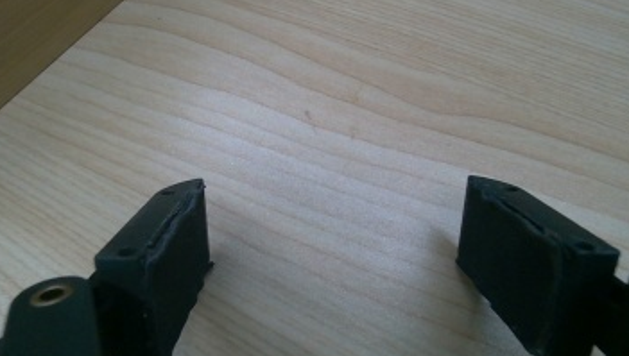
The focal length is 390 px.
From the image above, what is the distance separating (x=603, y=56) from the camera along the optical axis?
14.7cm

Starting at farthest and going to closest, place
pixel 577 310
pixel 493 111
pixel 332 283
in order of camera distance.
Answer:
1. pixel 493 111
2. pixel 332 283
3. pixel 577 310

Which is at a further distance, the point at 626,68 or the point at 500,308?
the point at 626,68

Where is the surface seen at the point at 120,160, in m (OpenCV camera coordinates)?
(-0.060, -0.006, 0.118)

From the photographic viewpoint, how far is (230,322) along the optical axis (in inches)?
3.78

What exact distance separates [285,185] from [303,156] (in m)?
0.011

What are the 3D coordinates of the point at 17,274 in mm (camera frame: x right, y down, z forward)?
(-78, 25, 99)

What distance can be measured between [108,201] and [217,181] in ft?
0.105

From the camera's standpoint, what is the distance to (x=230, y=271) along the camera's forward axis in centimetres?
10.3

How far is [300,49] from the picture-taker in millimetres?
145

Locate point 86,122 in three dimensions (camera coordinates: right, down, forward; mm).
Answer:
(-75, -18, 125)

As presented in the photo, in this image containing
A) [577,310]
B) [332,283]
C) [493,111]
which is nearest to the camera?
[577,310]

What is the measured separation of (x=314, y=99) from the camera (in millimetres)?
133

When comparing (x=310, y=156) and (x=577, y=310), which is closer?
(x=577, y=310)

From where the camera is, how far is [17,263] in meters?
0.101

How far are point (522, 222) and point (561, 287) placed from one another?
0.48 inches

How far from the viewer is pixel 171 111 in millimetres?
128

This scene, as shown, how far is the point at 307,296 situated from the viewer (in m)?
0.100

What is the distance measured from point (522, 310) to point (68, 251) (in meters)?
0.109

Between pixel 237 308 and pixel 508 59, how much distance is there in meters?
0.128

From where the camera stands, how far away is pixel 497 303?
0.078 m

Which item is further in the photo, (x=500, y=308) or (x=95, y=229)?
(x=95, y=229)

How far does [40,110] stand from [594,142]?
0.182 m
